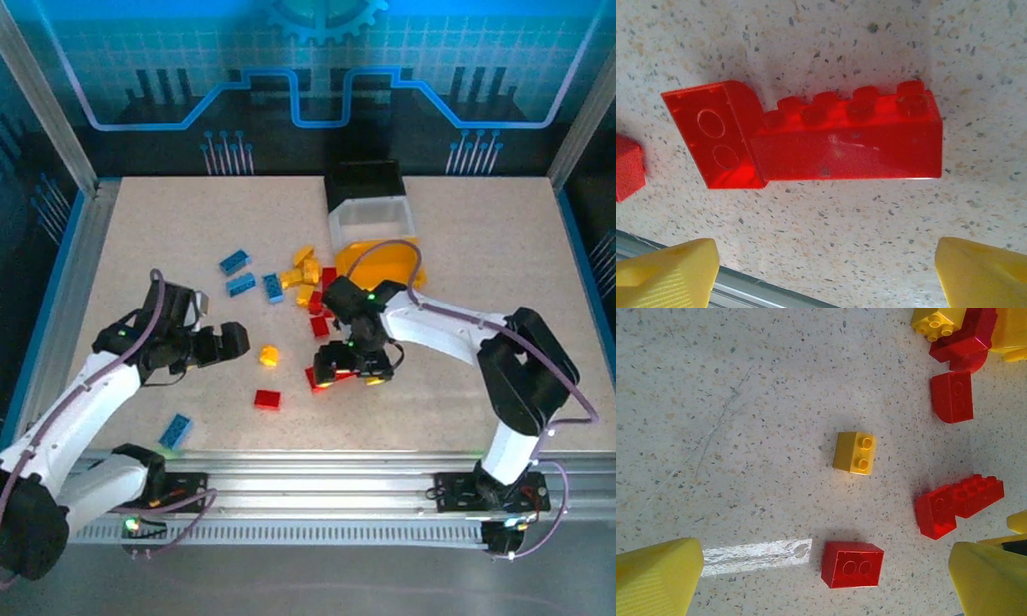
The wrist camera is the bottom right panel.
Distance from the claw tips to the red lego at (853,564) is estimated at 5in.
